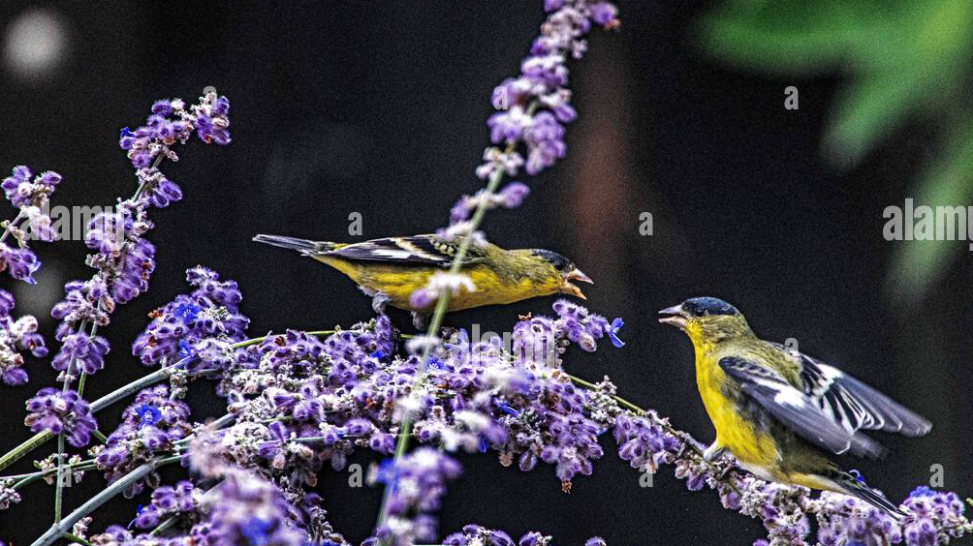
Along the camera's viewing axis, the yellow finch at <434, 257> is 69.0 cm out.
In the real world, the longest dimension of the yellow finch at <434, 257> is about 11.7 cm.
